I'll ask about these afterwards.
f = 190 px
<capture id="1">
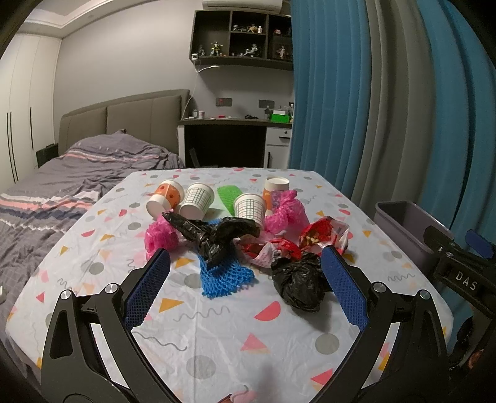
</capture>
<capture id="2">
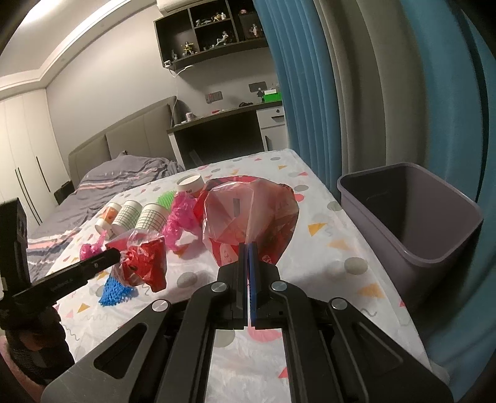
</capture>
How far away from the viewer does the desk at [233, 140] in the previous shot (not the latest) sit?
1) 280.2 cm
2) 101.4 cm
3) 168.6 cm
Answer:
3
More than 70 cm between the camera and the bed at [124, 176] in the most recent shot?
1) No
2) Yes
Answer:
2
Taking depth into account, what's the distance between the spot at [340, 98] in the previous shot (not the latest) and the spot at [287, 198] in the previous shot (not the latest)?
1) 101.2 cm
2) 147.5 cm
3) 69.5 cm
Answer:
3
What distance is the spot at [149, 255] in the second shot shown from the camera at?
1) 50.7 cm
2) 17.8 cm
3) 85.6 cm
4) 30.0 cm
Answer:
2
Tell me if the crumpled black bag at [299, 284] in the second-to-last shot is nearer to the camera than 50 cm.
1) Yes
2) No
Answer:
1
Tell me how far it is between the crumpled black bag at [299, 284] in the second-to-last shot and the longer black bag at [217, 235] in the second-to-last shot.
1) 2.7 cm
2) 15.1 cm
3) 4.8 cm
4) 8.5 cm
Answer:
2
